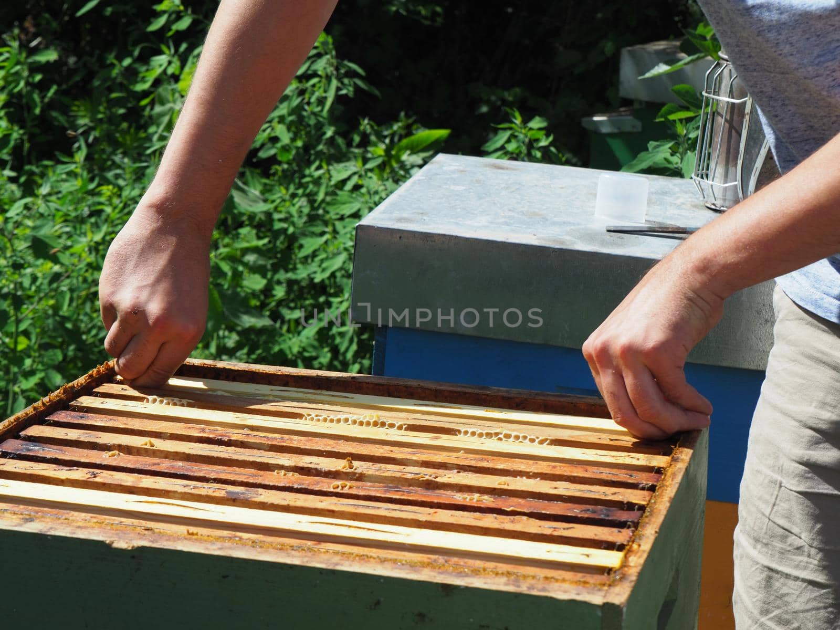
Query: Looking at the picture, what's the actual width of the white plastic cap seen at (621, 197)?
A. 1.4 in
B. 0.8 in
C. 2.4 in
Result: C
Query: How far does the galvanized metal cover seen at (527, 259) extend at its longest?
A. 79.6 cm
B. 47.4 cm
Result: B
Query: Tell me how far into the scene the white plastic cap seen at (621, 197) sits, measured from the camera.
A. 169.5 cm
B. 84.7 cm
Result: A
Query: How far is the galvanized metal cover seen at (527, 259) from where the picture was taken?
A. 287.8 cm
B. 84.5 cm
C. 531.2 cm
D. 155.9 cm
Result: D
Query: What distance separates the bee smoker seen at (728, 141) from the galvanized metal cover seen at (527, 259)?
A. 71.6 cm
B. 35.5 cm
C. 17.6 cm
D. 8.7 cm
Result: B
